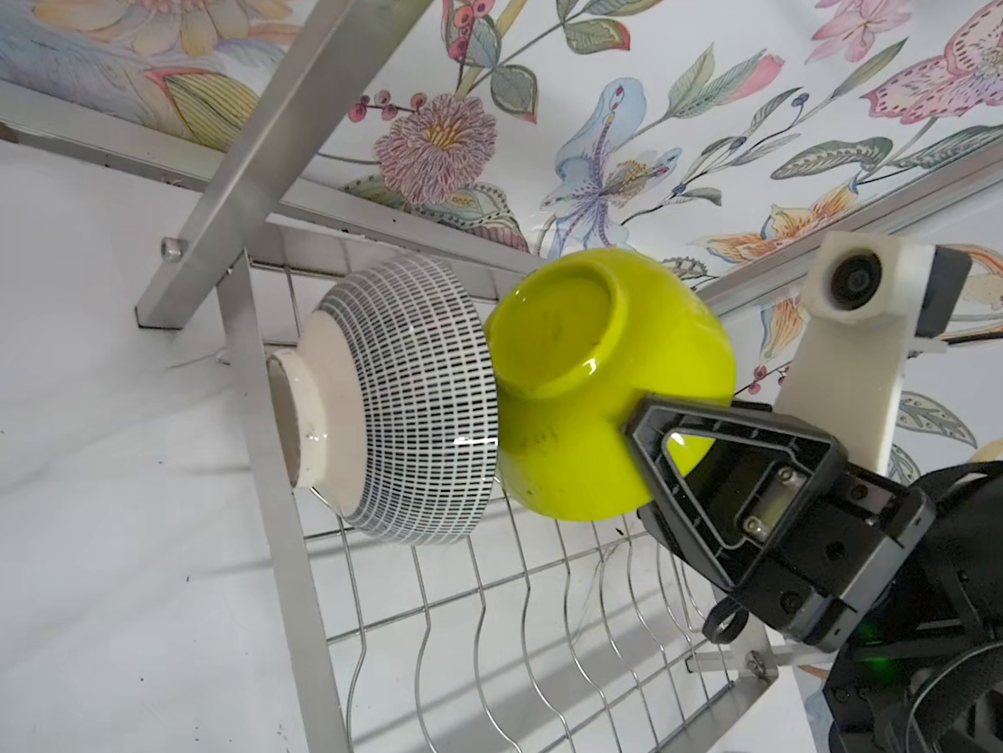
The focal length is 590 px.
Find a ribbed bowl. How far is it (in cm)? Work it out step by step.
Position in the image: (401, 309)
Opposite edges: (363, 405), (496, 389)
Apparent size = sqrt((496 - 363)^2 + (405 - 389)^2) = 134 px
Physical size ≈ 4.5 cm
Distance = focal length * physical size / apparent size = 590 * 4.5 / 134 = 19.8 cm
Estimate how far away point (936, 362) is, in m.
0.59
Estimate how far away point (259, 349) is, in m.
0.22
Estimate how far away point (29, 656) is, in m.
0.21
